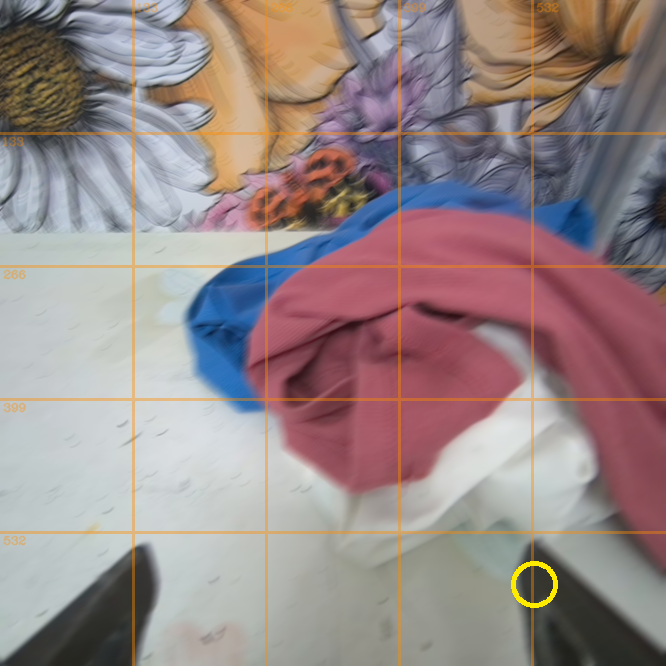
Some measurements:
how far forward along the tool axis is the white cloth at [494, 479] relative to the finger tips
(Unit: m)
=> 0.048
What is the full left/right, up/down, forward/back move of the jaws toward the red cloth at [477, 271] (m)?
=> 0.062 to the right, then 0.043 up, then 0.095 forward
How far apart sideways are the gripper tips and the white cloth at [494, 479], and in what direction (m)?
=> 0.064 to the right
